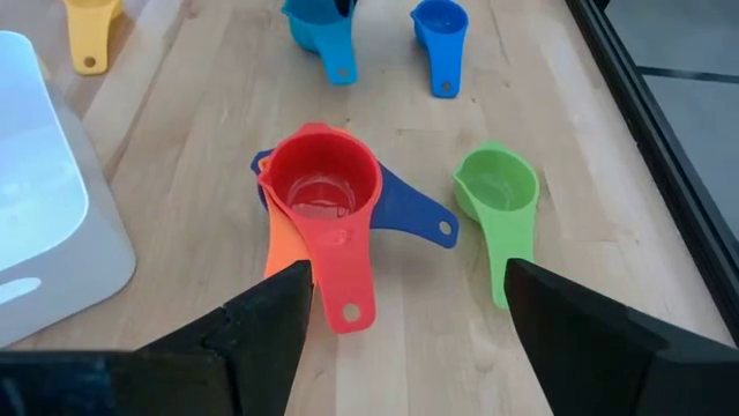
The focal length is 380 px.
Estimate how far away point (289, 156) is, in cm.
25.9
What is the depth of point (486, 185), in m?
0.33
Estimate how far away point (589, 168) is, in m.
0.36
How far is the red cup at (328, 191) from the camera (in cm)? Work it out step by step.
Real span ~ 11.3 cm
Endpoints: (298, 130), (372, 281)
Span in pixels = sqrt((372 - 298)**2 + (281 - 130)**2) = 168 px
Depth = focal length * real span / span in pixels = 380 * 11.3 / 168 = 25.6 cm
